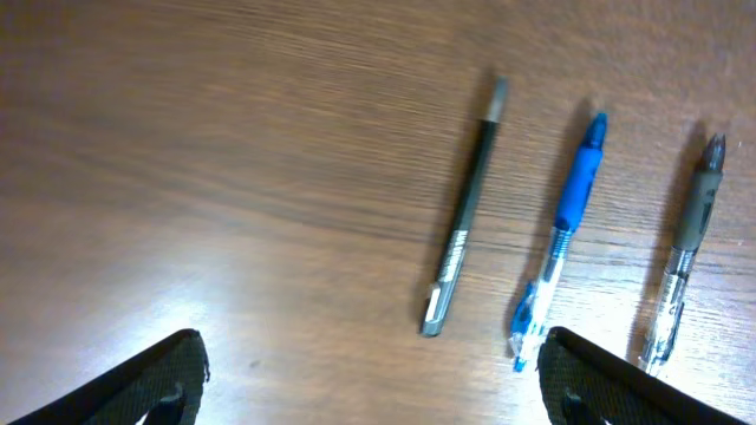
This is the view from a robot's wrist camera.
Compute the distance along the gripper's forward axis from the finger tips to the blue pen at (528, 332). 8.9cm
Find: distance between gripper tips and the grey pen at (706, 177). 18.6cm
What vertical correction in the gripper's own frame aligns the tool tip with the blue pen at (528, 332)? down by 7.9cm
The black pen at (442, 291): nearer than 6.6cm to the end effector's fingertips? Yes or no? no
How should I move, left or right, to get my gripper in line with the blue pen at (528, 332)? right
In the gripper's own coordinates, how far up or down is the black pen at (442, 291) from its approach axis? down by 5.3cm
